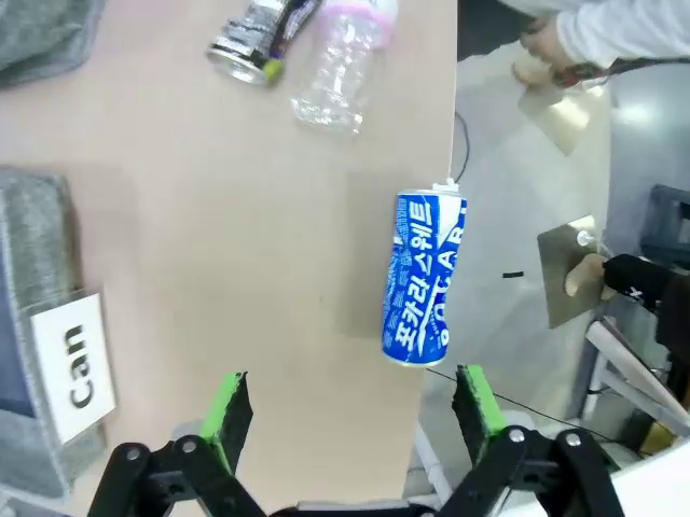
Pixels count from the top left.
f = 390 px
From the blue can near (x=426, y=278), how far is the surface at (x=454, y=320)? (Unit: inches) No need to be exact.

44

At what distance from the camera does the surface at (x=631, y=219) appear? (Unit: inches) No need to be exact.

53

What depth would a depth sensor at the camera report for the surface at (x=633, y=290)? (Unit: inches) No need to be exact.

37

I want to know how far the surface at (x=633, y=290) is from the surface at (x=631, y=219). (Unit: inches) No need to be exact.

24

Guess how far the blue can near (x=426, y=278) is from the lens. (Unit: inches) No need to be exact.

11

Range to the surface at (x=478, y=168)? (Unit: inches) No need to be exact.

48

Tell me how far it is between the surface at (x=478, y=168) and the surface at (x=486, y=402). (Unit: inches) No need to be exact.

49

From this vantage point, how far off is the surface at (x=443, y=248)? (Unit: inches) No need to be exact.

10

